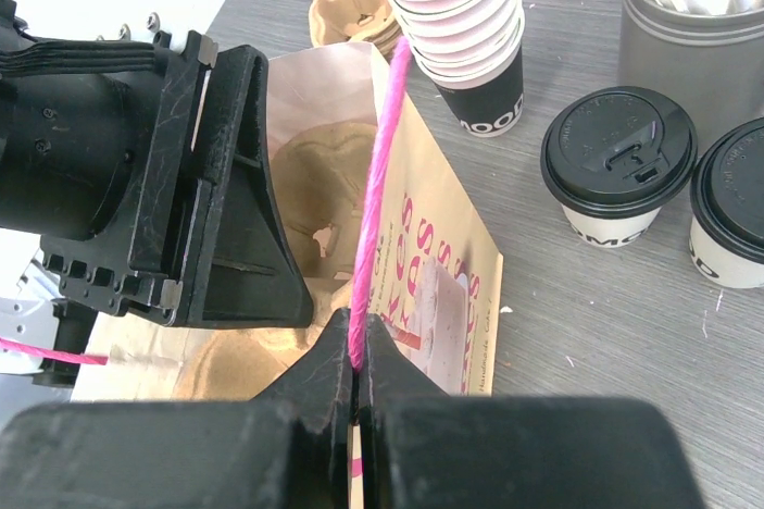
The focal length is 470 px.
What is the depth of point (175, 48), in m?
0.148
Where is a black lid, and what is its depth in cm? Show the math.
Location: (617, 160)
Edges: (618, 87), (618, 218)
Size in the image = 218 - 87 = 131 px
Actual size: about 8.7 cm
Distance from the camera = focal length * actual size / size in the image = 470 * 8.7 / 131 = 31.2 cm
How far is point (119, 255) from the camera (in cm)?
14.6
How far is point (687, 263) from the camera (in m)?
0.359
